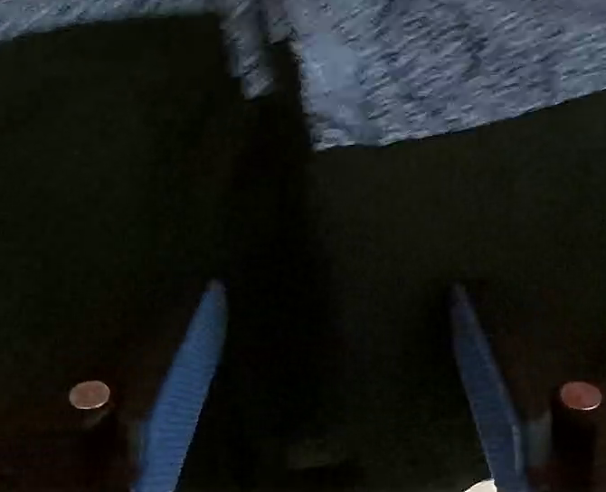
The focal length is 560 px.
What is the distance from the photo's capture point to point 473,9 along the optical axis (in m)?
0.163

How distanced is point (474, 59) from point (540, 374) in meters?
0.106

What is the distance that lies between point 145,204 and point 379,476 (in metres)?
0.098

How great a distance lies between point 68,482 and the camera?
73 millimetres

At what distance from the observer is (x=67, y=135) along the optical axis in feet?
0.542

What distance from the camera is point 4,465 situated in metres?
0.072

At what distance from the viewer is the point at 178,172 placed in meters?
0.157

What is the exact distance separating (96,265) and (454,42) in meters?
0.126

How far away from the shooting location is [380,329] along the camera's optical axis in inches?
5.57

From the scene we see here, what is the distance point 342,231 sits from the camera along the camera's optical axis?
0.485ft

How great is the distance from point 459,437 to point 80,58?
0.533 ft

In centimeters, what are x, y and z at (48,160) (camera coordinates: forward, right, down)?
(16.4, -8.1, -2.4)

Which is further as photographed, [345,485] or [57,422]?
[345,485]

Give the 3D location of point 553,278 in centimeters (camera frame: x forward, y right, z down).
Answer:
(14.2, 6.7, 1.1)

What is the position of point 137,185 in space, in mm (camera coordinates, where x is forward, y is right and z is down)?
(158, -48, -16)

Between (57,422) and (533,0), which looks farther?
(533,0)

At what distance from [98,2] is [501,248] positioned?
0.152 meters

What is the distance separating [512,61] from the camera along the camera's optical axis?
6.33 inches

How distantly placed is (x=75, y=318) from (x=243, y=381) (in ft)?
0.167

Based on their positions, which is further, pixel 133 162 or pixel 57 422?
pixel 133 162

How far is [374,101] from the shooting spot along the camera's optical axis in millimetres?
156
